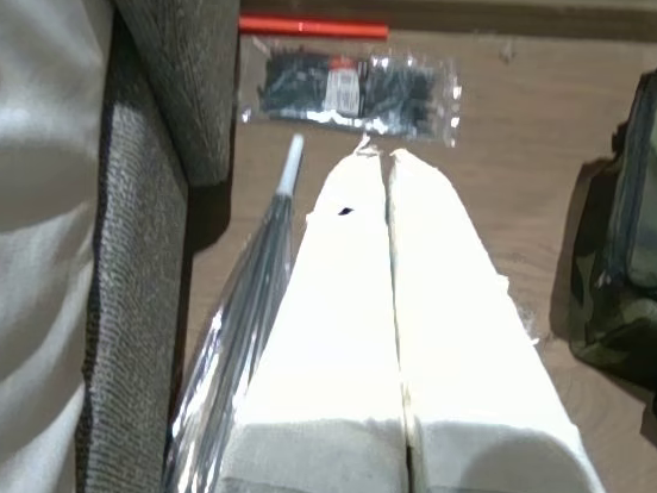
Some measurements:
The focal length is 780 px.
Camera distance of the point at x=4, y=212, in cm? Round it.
29 cm

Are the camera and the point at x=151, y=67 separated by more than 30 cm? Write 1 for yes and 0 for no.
1

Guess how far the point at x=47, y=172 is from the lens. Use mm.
320 mm

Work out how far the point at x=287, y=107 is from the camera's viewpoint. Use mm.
822 mm

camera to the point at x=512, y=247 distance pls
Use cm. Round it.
78 cm

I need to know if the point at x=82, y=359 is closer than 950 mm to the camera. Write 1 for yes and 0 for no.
1

